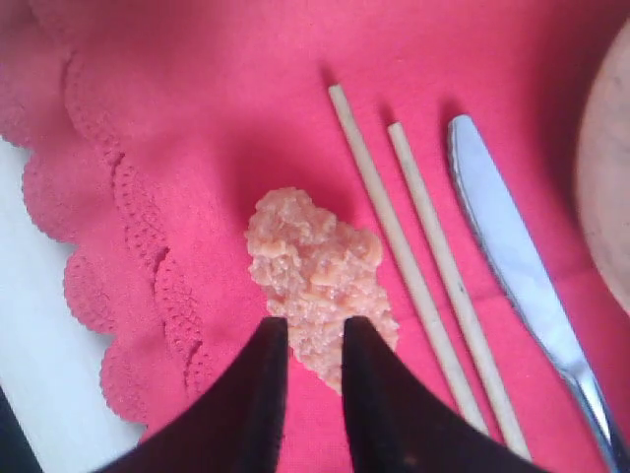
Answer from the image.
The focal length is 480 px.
The axial distance from the jaws to the round brown plate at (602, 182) is 0.055 metres.
The red cloth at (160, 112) sits 0.096 metres from the gripper's fingertips.
Relative to where the jaws point in the wrist view, the round brown plate is 0.026 metres up.
The round brown plate lies to the gripper's right.
